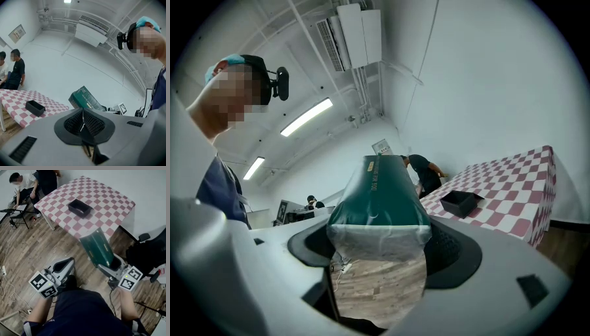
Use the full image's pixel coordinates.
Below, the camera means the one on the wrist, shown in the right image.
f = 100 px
What's the depth of point (352,104) in this frame? Use m. Tell me briefly.
Point (352,104) appears at a camera distance of 2.27 m.

What's the depth of point (406,222) in this frame? Use m. Tell me briefly.
Point (406,222) appears at a camera distance of 0.07 m.

What's the depth of point (401,137) in this frame? Use m. Tell me briefly.
Point (401,137) appears at a camera distance of 2.82 m.

What's the depth of point (330,148) in this frame? Use m. Tell me briefly.
Point (330,148) appears at a camera distance of 2.91 m.

What's the depth of point (351,139) in this frame? Use m. Tell me briefly.
Point (351,139) appears at a camera distance of 2.92 m.

What's the depth of point (360,112) in this frame? Use m. Tell me briefly.
Point (360,112) appears at a camera distance of 2.62 m.

